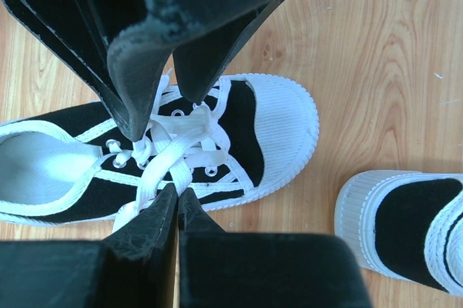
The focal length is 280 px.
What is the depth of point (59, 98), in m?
0.239
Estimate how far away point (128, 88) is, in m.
0.082
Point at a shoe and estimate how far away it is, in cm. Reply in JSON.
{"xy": [403, 215], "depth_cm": 16.6}
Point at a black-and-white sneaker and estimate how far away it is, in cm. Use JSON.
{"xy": [43, 171], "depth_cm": 20.2}
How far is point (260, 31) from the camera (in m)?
0.233
